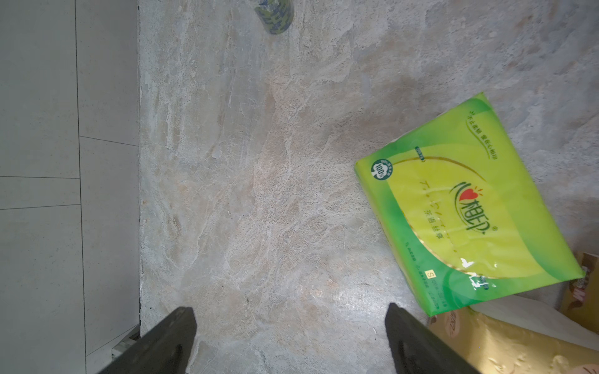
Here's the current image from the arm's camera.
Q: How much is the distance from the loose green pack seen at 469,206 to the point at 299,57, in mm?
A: 219
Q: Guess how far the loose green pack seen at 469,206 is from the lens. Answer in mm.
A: 145
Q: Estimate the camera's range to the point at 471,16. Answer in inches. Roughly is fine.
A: 8
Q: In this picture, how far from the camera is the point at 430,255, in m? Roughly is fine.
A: 0.16
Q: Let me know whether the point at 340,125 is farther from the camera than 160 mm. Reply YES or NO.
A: YES.
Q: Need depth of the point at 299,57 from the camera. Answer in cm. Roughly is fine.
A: 24
